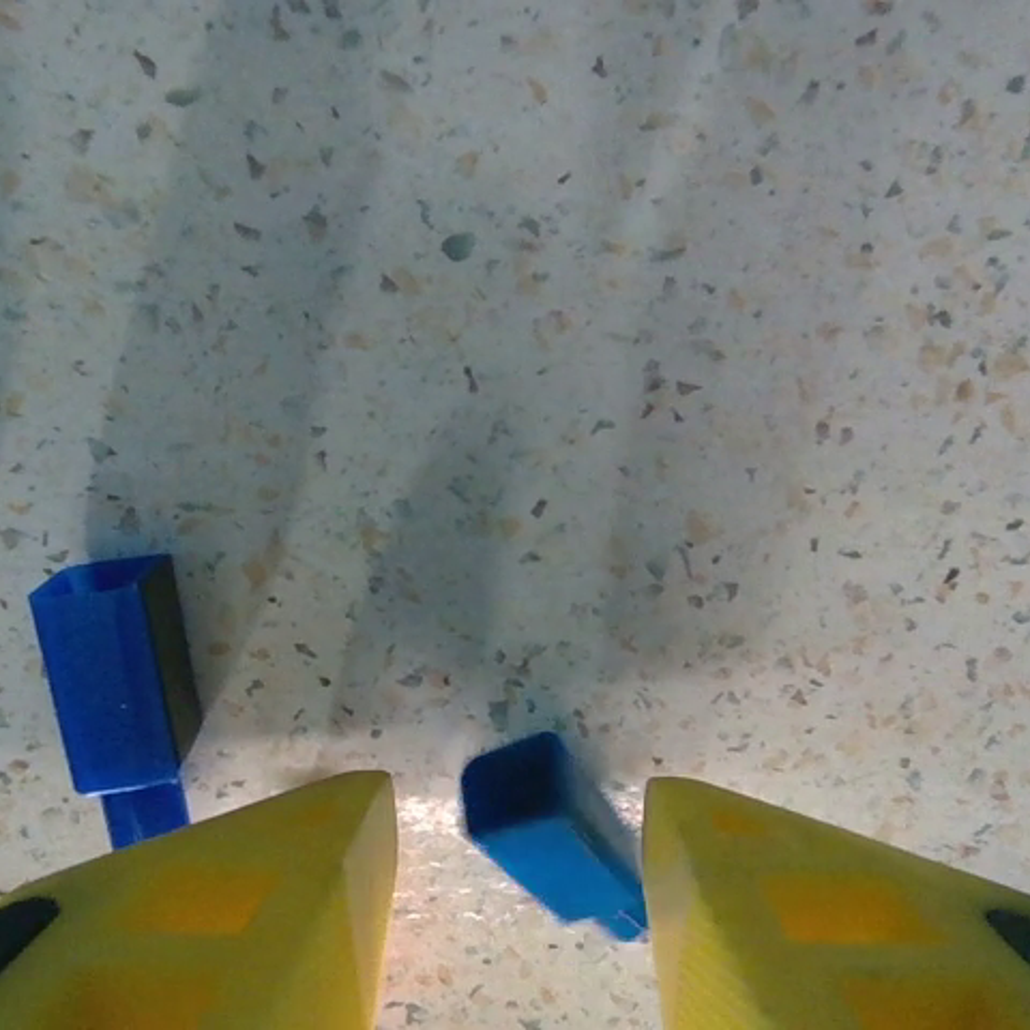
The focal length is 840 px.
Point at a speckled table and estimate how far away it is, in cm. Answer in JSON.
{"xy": [722, 387], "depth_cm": 10.0}
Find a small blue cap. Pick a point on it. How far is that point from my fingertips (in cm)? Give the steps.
Where the fingertips would meet: pixel (517, 820), depth: about 9.3 cm
Small blue cap: pixel (546, 827), depth: about 9.6 cm
Forward = object depth - fingertip depth = 9.6 - 9.3 = 0.3 cm
Right of the fingertips: about 0.3 cm
Down from the fingertips: about 0.2 cm
Distance = sqrt(forward^2 + right^2 + down^2) = sqrt(0.3^2 + 0.3^2 + 0.2^2) = 0.5 cm
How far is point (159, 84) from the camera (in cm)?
8.5
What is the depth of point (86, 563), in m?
0.095
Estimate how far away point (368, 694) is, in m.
0.104
